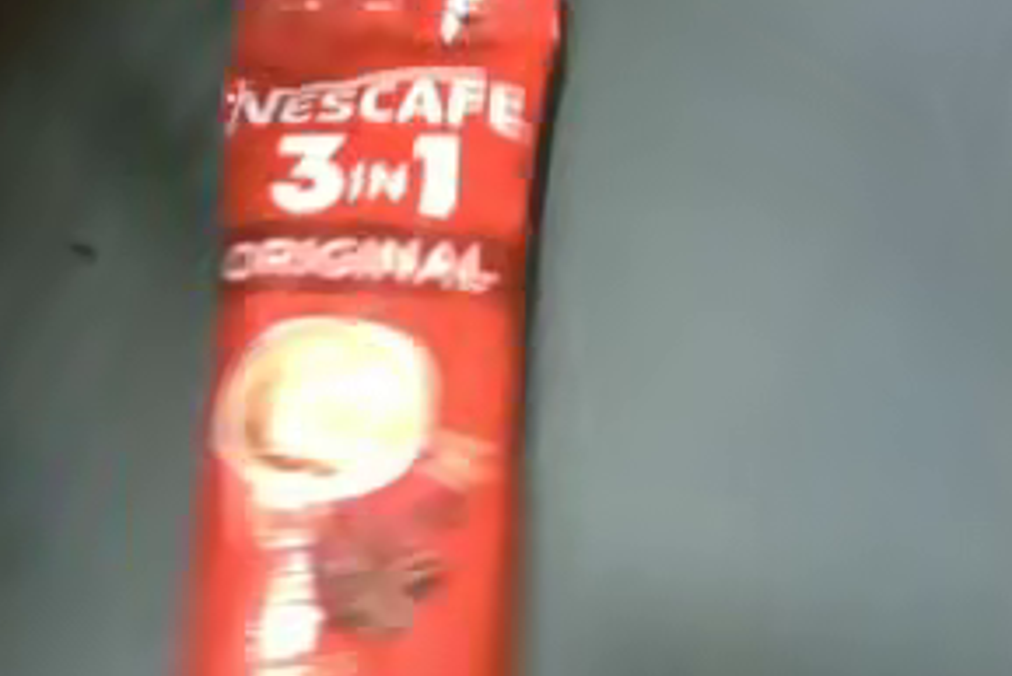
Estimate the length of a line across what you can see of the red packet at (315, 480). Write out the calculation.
Real size ≈ 2.8 cm
Edges: (206, 475), (514, 491)
Size in the image = √((514 - 206)² + (491 - 475)²) = 308 px
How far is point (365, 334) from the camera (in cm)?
10.3
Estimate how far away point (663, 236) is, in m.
0.120
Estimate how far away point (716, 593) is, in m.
0.110
